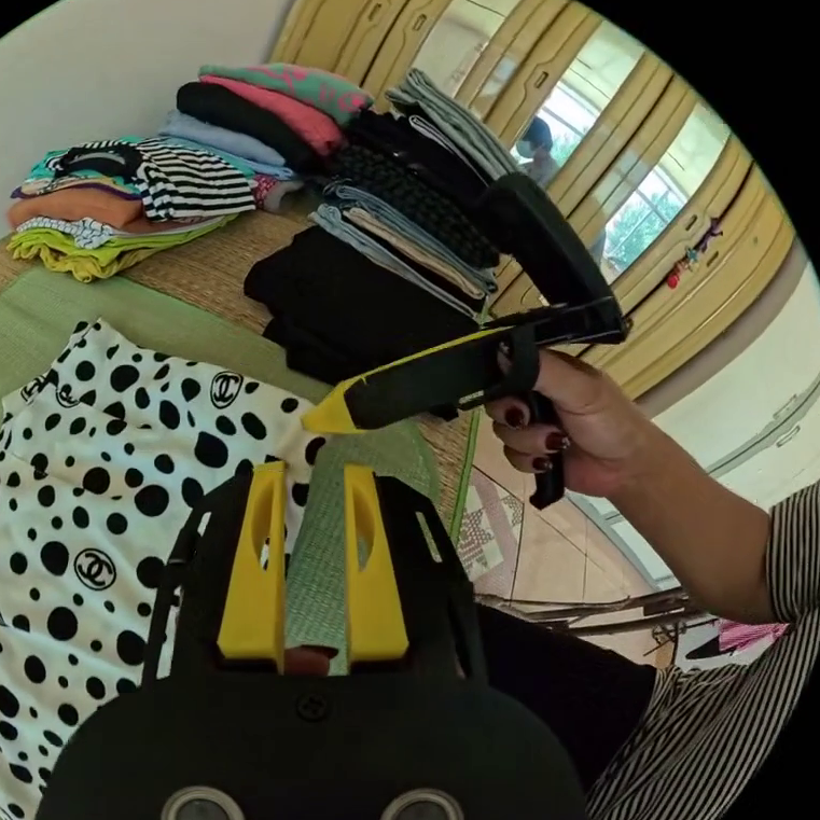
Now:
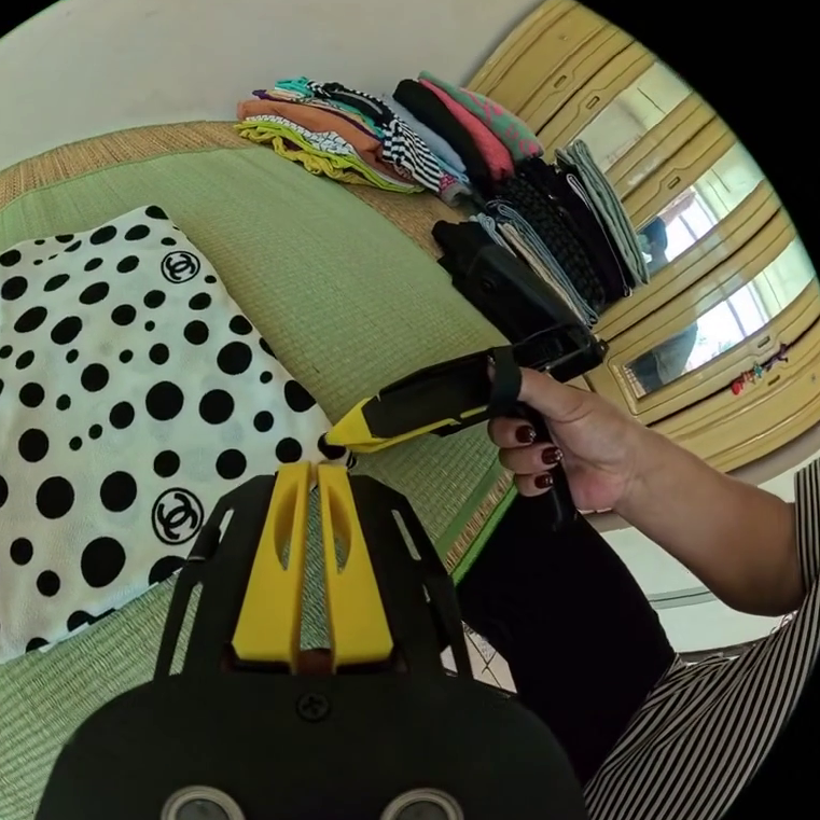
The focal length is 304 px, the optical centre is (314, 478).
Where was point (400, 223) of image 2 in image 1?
[206, 295]
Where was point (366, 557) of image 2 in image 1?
moved
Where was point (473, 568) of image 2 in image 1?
hidden
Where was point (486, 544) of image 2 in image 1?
hidden
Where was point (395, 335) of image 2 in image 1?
hidden
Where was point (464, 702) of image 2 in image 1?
on the gripper
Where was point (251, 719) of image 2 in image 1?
on the gripper
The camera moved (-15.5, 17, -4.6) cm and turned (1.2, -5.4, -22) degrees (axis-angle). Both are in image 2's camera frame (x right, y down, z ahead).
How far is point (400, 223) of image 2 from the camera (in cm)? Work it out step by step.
Match in image 1: (206, 295)
Lens distortion: too large to triangulate
Depth ~ 39.3 cm
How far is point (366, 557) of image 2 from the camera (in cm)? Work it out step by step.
Match in image 1: it moved, so can't triangulate
Depth ~ 8.3 cm
